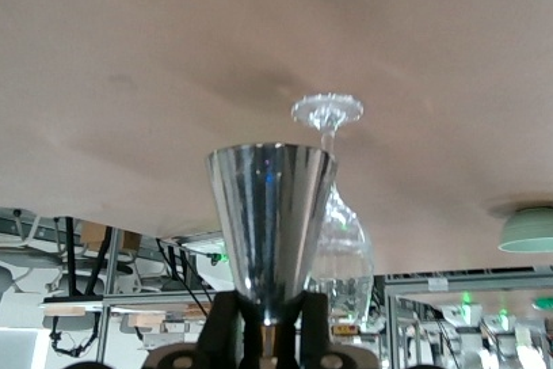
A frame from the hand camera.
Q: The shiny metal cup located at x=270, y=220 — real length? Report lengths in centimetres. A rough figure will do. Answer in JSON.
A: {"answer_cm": 4}
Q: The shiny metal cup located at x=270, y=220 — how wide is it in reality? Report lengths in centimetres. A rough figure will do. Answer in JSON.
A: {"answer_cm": 3}
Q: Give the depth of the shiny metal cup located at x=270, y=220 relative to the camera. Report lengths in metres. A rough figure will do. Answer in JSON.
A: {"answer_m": 0.14}
